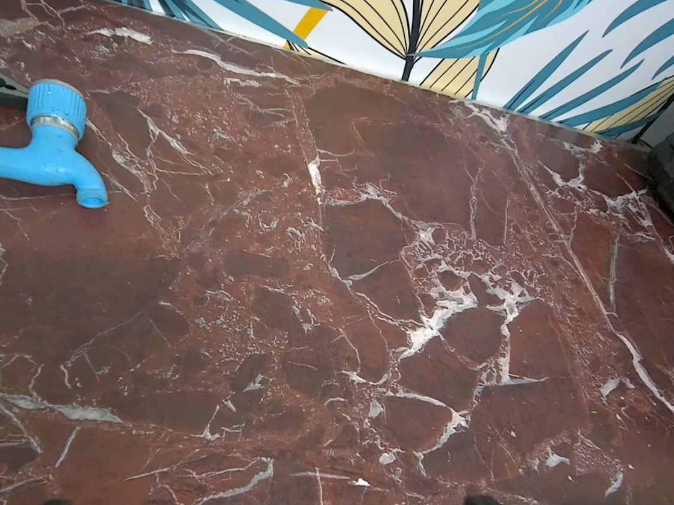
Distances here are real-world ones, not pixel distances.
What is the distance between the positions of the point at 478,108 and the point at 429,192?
189mm

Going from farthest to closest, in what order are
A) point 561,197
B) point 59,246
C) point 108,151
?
point 561,197, point 108,151, point 59,246

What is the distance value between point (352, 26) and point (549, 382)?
404mm

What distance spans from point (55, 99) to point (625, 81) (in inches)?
28.12

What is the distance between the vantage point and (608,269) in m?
0.52

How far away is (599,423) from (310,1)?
478 mm

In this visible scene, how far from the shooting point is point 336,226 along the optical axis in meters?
0.37

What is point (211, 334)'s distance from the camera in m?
0.27

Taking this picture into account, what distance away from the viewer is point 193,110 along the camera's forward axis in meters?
0.36

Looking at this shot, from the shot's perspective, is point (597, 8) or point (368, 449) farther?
point (597, 8)

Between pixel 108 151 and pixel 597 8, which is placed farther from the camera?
pixel 597 8

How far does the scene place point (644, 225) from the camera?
60.7 cm

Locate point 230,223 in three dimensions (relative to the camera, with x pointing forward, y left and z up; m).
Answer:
(0.320, 0.088, 0.021)

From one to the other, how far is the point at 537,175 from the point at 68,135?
20.31 inches

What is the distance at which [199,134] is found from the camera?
34.9 cm

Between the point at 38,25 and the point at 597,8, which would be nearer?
the point at 38,25

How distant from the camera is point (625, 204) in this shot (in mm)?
612

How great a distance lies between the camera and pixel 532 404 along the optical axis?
0.37m

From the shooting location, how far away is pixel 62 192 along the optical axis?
0.27 meters

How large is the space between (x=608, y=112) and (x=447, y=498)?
62.2 centimetres

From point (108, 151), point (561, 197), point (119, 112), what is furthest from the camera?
point (561, 197)

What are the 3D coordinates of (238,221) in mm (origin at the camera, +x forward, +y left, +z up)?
(324, 82, 23)

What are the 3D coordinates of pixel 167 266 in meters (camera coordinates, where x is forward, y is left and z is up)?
(0.278, 0.124, -0.009)
